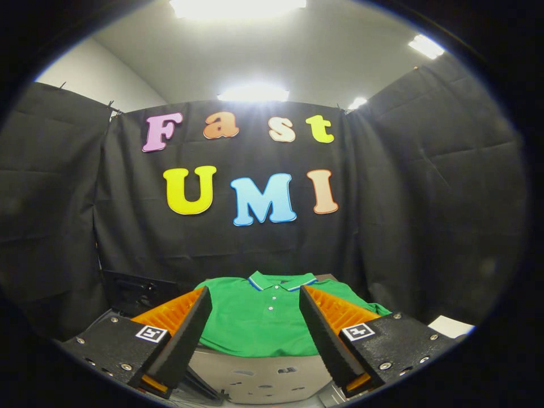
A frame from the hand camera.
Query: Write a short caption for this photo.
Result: Gripper facing clothing and a lettered black curtain
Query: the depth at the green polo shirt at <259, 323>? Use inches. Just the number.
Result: 10.4
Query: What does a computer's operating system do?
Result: It manages the computer's hardware and lets other programs run on it.
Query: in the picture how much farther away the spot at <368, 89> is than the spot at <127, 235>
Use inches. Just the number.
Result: 51.8
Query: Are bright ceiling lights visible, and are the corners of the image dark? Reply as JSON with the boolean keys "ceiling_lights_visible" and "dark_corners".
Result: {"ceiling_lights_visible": true, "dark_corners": true}
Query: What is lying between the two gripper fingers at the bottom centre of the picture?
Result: A green polo shirt
